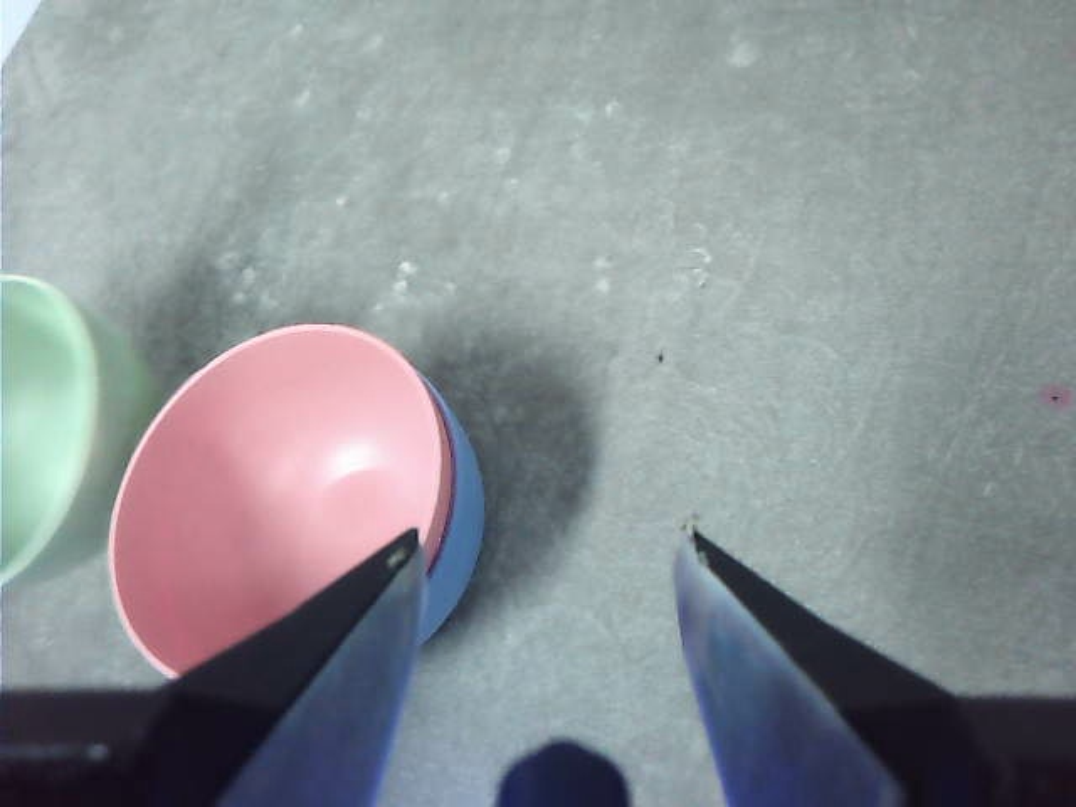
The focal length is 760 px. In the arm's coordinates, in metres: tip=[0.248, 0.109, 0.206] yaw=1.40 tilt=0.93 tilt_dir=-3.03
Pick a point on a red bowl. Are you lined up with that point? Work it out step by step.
Red bowl: at (279, 479)
Where the gripper would land if lowered straight down: (721, 702)
Offset right in the image: about -0.199 m
Offset up in the image: about 0.105 m
Image right, in the arm's axes = (cos(yaw), sin(yaw)) = (cos(1.40), sin(1.40)) = (0.170, 0.985)
Image up, in the arm's axes = (-sin(yaw), cos(yaw)) = (-0.985, 0.170)
Move = offset right * image right + offset up * image up = -0.199 * (0.170, 0.985) + 0.105 * (-0.985, 0.170) = (-0.137, -0.178) m
Target = tip + move = (0.248, 0.109) + (-0.137, -0.178) = (0.111, -0.069) m
Length of the move = sqrt((-0.137)^2 + (-0.178)^2) = 0.225 m
Lined up (within 0.02 m)? 0.225 >= 0.02, so no
